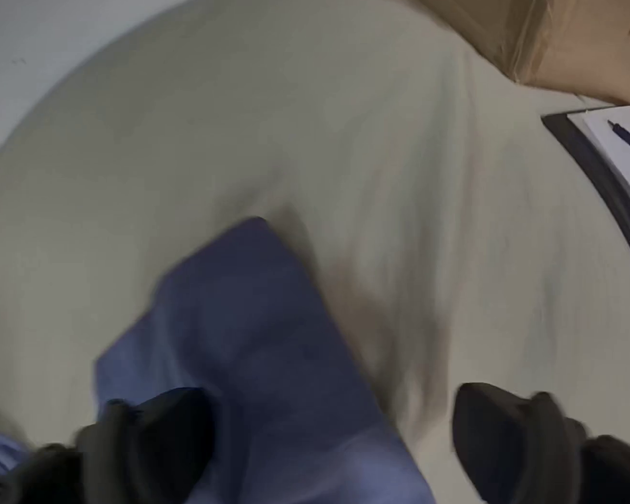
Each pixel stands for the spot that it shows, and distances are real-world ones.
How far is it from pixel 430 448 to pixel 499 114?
0.20 m

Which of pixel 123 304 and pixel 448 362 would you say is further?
pixel 123 304

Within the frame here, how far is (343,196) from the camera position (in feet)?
0.44

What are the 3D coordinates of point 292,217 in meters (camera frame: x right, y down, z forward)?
(-0.011, -0.017, 0.134)

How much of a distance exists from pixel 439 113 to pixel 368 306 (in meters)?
0.13

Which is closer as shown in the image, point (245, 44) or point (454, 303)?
point (454, 303)

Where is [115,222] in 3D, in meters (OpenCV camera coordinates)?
(-0.136, -0.022, 0.155)

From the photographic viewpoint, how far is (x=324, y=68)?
0.18 meters

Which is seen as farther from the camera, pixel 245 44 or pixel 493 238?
pixel 245 44

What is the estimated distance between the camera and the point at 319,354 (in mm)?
101

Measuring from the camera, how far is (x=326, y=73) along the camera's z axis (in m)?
0.18

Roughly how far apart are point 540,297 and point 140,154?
0.27 m

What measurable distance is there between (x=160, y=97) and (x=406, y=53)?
0.22m

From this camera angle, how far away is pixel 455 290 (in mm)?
110

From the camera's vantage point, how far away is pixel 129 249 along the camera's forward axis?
144 mm

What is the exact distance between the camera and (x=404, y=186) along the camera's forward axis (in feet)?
0.43

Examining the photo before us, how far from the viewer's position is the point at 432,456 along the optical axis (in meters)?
0.09

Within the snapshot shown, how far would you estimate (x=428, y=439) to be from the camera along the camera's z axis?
0.09 metres

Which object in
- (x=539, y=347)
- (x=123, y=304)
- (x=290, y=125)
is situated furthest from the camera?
(x=290, y=125)

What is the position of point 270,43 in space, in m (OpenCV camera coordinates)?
(-0.045, -0.198, 0.211)

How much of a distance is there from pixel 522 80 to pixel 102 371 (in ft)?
1.23

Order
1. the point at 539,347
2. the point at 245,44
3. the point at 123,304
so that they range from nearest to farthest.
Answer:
the point at 539,347 → the point at 123,304 → the point at 245,44

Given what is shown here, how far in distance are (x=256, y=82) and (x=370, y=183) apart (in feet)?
0.43
